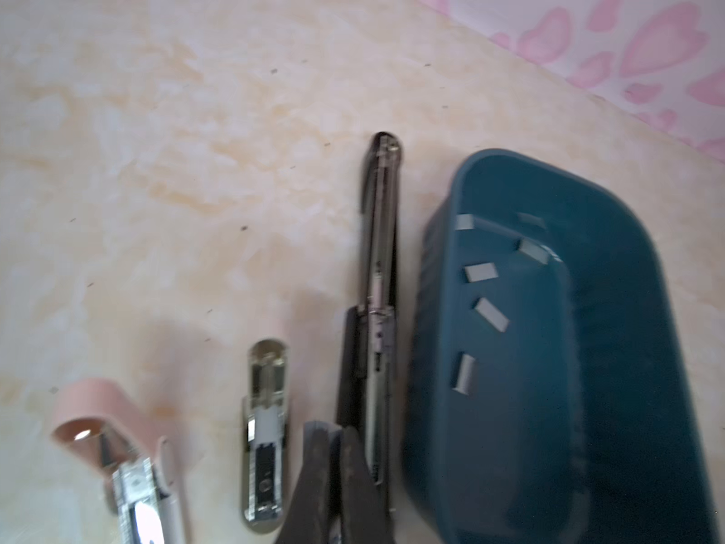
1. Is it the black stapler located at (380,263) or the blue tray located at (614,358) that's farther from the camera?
blue tray
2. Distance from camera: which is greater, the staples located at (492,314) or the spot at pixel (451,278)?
staples located at (492,314)
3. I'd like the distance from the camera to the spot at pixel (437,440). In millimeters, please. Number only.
149
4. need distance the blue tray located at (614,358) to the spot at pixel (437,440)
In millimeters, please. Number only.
185
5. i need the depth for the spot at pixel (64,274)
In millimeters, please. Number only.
172
